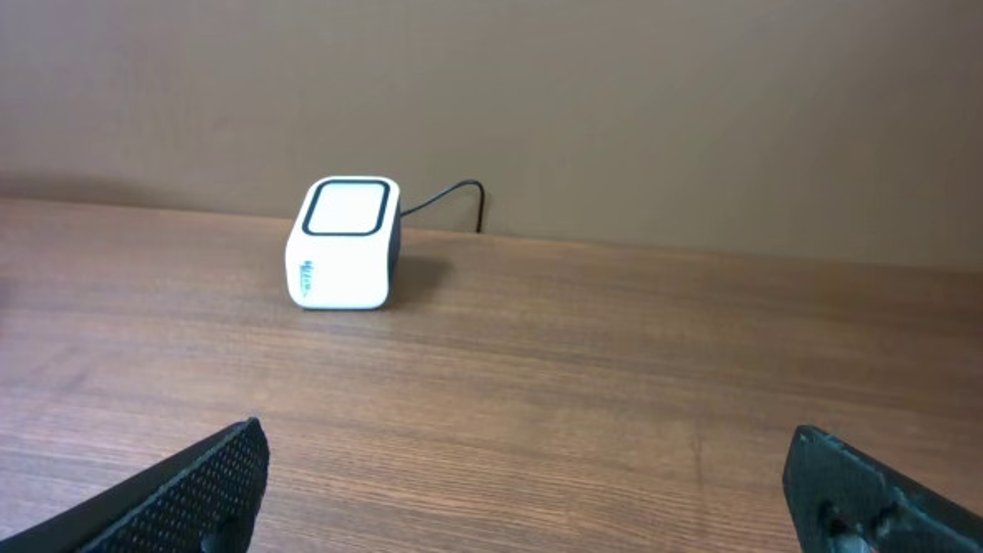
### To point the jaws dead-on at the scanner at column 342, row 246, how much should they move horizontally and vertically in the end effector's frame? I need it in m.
0.162m to the left, 0.119m down

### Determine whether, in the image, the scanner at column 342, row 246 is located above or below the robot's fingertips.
above

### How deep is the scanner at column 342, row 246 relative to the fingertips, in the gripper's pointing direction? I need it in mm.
357mm

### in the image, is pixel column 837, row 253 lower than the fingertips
no

